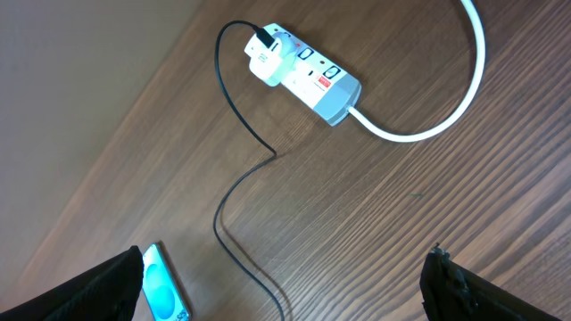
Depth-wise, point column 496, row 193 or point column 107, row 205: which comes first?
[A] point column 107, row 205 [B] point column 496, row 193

[B] point column 496, row 193

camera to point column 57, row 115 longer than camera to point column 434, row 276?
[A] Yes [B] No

[A] Yes

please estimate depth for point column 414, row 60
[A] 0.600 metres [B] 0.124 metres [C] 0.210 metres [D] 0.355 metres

[D] 0.355 metres

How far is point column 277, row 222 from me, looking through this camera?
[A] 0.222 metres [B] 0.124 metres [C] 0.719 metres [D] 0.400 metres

[D] 0.400 metres

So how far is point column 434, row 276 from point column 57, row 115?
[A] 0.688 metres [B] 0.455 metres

[A] 0.688 metres

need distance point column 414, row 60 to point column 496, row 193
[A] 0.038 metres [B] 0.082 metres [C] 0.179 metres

[C] 0.179 metres

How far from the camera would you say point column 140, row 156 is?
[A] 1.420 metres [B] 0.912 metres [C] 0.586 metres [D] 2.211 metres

[C] 0.586 metres

